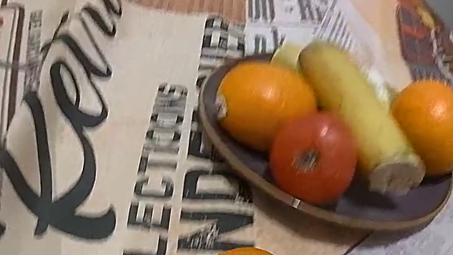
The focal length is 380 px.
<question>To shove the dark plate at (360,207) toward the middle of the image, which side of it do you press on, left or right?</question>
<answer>right</answer>
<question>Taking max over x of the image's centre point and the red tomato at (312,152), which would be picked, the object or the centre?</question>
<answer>the object</answer>
